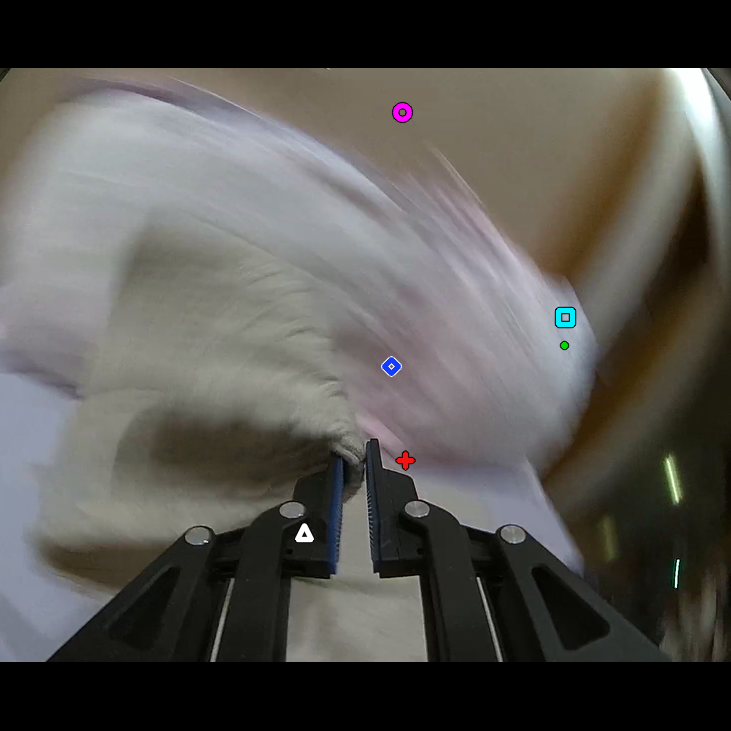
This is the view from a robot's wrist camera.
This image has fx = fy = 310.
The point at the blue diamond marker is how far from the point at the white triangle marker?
roughly 316 millimeters
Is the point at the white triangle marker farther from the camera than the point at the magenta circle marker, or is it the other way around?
The point at the magenta circle marker is the farther one.
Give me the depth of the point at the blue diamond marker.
Roughly 377 millimeters.
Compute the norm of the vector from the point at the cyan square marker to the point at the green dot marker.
roughly 46 millimeters
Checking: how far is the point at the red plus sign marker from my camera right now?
I'd estimate 411 millimeters.
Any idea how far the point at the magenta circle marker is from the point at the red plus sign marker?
The distance is about 531 millimeters.
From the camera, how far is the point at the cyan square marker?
The camera is 397 millimeters from the point at the cyan square marker.
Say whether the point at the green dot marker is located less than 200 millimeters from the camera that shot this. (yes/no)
No.
